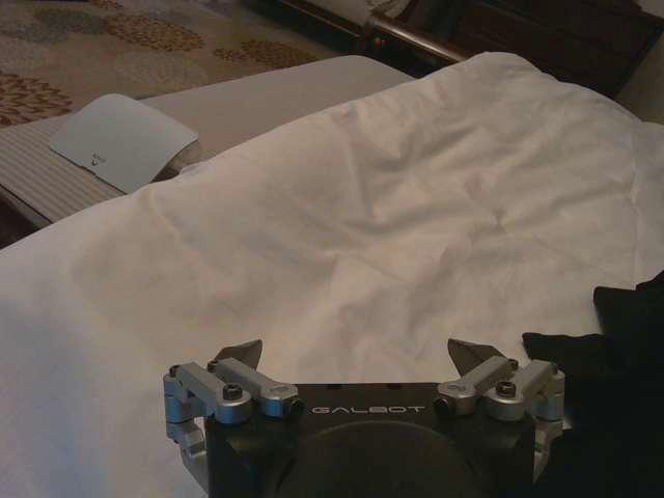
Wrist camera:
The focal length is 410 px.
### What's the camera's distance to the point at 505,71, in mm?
1221 millimetres

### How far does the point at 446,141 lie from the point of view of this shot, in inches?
25.5 inches

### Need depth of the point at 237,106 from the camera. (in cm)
93.9 centimetres

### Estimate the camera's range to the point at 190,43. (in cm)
236.3 centimetres

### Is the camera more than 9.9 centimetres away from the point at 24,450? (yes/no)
yes

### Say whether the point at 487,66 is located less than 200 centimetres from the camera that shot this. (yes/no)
yes

